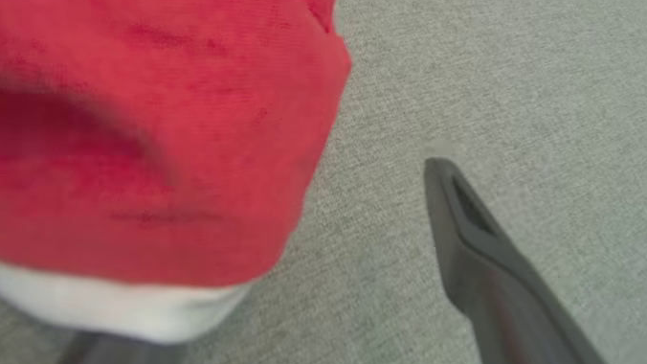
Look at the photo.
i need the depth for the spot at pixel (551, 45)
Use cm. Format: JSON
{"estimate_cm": 21.0}

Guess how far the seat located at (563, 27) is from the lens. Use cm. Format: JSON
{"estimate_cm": 22.2}

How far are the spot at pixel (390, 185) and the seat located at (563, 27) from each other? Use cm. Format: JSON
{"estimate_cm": 14.6}

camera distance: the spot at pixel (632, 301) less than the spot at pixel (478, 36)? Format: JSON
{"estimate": true}

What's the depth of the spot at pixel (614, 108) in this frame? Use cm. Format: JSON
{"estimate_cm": 20.5}

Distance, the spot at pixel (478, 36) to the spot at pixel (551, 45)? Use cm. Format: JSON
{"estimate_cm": 4.4}

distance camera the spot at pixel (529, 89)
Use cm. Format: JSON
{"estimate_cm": 18.7}

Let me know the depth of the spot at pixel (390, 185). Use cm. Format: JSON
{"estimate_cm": 14.2}

